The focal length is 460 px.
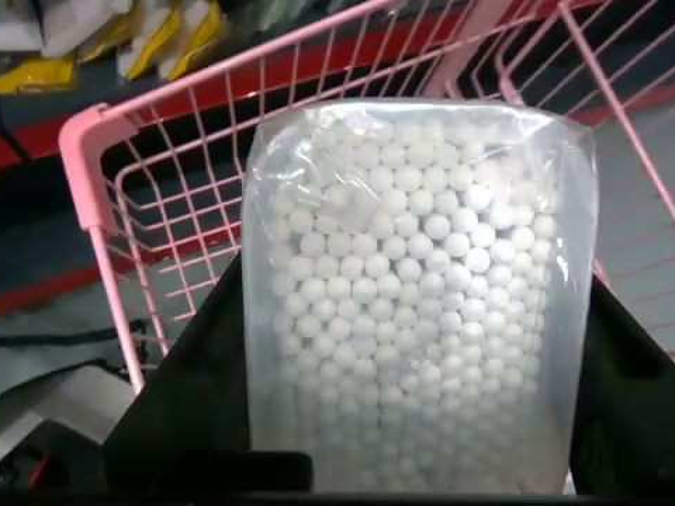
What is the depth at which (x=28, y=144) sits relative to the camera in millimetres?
575

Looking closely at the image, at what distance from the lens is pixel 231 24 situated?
1.784ft

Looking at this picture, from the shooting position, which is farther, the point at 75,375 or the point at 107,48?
the point at 75,375

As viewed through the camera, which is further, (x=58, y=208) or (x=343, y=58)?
(x=58, y=208)

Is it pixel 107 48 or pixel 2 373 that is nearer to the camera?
pixel 107 48

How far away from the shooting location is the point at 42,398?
2.473ft

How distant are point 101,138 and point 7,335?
2.763 ft

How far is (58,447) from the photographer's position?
770 millimetres

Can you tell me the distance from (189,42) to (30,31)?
0.176 metres

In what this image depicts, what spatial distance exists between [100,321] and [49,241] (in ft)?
0.620

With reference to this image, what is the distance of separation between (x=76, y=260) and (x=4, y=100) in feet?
1.492

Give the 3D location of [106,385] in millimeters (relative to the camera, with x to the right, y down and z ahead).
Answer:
(-372, 215, 764)

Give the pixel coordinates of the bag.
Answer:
[416, 280]

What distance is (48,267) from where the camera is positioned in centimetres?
95.1

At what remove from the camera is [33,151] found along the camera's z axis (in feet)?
1.900

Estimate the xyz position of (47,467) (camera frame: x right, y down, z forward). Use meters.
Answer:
(-0.466, 0.346, 0.766)

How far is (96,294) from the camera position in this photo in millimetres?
996

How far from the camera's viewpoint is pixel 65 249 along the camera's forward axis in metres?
0.955
